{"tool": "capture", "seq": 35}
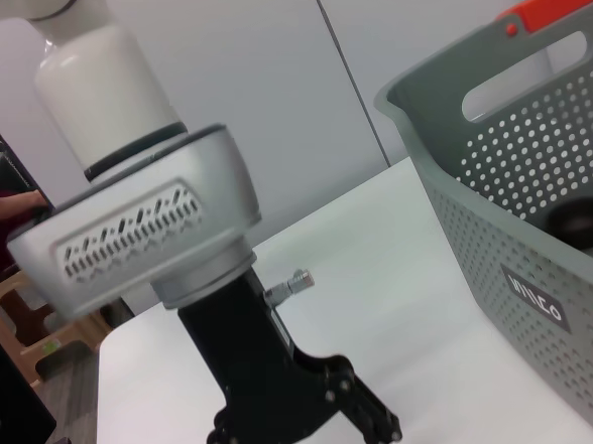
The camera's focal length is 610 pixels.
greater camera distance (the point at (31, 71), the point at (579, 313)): point at (31, 71)
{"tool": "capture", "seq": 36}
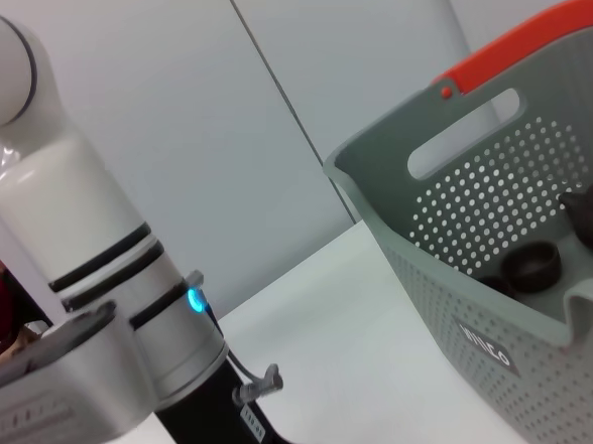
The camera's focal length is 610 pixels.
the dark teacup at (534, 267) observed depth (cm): 50.8
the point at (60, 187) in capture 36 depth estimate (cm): 32.0
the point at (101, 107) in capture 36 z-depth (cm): 68.8
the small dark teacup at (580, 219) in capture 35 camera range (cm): 48.7
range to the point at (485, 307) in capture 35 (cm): 44.5
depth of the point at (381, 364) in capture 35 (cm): 48.3
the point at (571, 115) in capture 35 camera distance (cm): 48.2
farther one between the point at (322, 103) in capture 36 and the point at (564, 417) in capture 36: point at (322, 103) in capture 36
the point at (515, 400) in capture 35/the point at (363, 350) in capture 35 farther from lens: point at (363, 350) in capture 35
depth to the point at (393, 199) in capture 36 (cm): 47.9
